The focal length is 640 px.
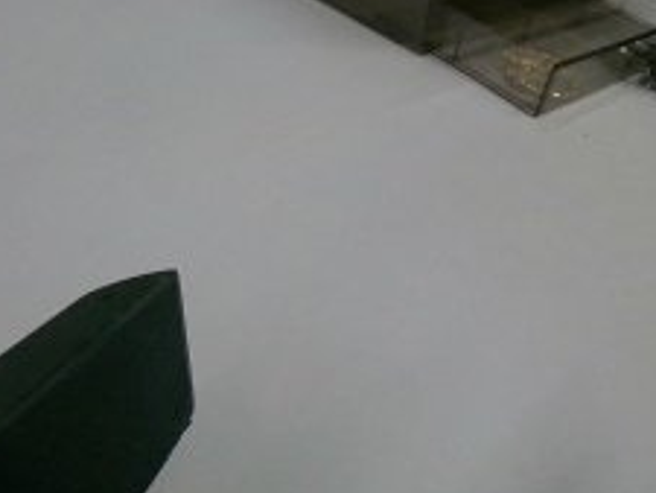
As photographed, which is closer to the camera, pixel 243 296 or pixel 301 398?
pixel 301 398

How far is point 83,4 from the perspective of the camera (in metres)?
0.367

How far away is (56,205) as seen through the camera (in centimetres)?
23.9

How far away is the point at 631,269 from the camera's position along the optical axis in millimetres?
240

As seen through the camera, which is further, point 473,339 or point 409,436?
point 473,339

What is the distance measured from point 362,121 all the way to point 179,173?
0.304ft

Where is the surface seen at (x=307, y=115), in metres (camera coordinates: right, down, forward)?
(-0.008, -0.062, 0.305)

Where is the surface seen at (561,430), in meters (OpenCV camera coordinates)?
(0.070, 0.056, 0.181)

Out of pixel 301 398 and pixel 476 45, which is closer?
pixel 301 398

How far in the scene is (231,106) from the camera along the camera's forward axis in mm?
303

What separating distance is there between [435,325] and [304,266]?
51mm

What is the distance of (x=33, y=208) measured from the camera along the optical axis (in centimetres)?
23.8

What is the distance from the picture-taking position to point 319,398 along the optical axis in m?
0.185

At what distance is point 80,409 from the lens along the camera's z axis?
0.069 meters

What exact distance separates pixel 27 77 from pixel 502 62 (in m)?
0.228

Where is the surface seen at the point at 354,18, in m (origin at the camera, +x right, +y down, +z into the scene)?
(0.018, -0.141, 0.397)

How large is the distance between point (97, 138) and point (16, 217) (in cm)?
5.4

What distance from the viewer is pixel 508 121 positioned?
32.3 cm

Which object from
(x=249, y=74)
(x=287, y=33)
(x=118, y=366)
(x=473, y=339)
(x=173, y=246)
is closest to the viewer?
(x=118, y=366)

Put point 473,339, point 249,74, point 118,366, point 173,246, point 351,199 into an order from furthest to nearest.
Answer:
point 249,74
point 351,199
point 173,246
point 473,339
point 118,366

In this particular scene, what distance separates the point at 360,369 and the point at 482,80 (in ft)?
0.713

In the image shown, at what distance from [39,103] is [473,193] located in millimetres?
186

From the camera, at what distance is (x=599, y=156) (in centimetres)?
30.6
